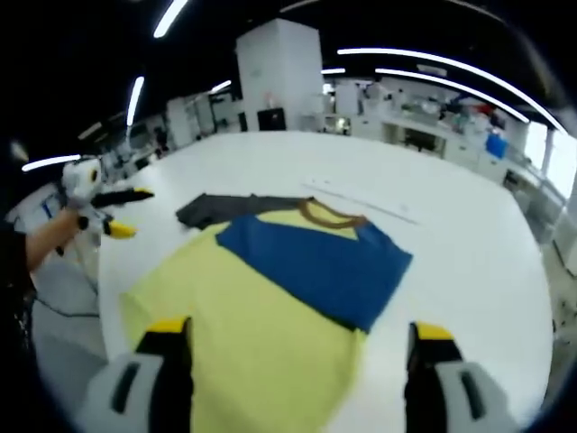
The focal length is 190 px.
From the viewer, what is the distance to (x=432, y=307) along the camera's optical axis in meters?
0.19

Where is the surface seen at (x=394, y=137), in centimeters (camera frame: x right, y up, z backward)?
(140.7, 135.6, -218.0)

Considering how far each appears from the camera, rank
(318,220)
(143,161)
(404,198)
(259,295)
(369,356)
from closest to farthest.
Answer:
1. (369,356)
2. (259,295)
3. (318,220)
4. (404,198)
5. (143,161)

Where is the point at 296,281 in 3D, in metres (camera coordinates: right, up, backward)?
(0.001, -0.065, -0.244)

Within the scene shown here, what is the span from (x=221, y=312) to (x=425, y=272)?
0.967 feet

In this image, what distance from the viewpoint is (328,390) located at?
0.442ft

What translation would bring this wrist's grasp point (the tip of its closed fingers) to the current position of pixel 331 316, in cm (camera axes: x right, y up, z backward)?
(3.0, -4.0, -7.2)

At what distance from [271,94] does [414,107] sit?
4168mm

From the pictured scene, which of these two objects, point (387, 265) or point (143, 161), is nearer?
point (387, 265)

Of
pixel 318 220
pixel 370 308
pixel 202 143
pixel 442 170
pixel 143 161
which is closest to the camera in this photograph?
pixel 370 308

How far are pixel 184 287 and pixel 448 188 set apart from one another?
0.70 metres

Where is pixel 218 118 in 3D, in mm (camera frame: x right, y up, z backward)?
(-2603, 3867, -5170)

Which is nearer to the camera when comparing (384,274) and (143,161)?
(384,274)

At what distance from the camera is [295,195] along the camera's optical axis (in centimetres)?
43.6

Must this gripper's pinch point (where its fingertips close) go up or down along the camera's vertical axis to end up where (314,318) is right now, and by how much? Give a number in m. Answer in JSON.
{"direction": "down", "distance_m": 0.044}

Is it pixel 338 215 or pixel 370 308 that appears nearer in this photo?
pixel 370 308

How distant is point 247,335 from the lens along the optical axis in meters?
0.19

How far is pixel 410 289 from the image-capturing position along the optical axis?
0.22 meters

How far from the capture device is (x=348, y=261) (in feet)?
0.85

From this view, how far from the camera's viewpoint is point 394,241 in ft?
0.95

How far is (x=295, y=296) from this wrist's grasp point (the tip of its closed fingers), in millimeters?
104

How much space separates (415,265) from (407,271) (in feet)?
0.07

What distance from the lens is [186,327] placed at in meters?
0.08

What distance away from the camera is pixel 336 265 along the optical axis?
0.844 feet

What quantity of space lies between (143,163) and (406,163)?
546.0 centimetres

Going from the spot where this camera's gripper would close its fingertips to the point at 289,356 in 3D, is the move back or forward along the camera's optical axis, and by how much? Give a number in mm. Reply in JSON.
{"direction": "forward", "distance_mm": 41}

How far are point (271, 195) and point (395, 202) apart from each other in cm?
29.0
